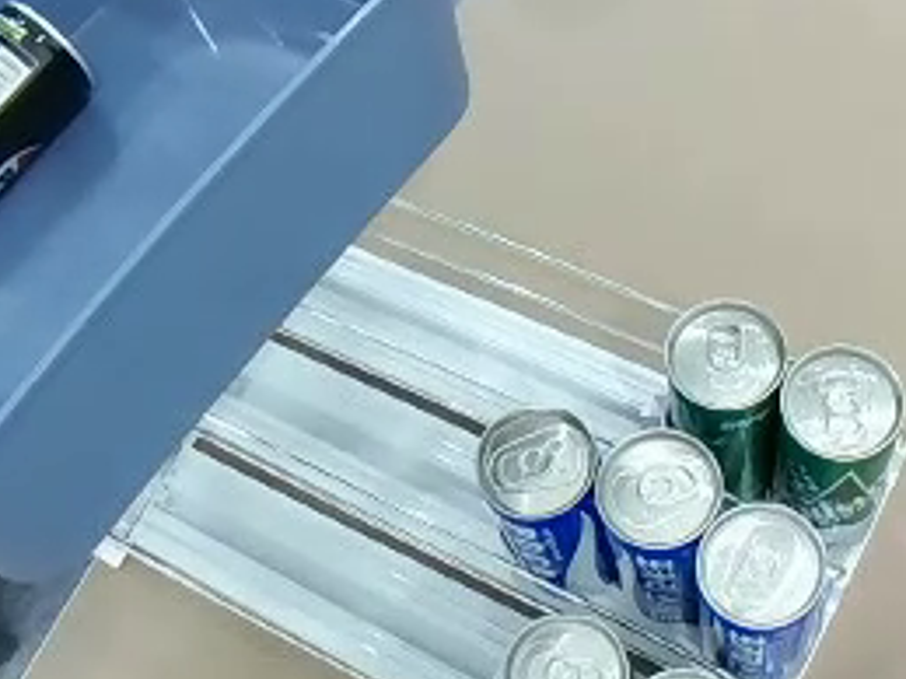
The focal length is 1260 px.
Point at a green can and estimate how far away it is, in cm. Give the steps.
Location: (722, 351)
Endpoints: (669, 400), (774, 400)
Span in pixels = 774 - 669 = 105 px
True span ≈ 4.4 cm
Depth = focal length × true span / span in pixels = 1260 × 4.4 / 105 = 52.8 cm
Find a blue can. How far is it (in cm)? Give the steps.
Location: (760, 565)
Endpoints: (704, 600), (823, 600)
Span in pixels = 823 - 704 = 119 px
True span ≈ 4.7 cm
Depth = focal length × true span / span in pixels = 1260 × 4.7 / 119 = 49.8 cm
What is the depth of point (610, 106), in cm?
73.4
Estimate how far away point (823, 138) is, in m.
0.697
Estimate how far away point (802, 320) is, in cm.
66.4
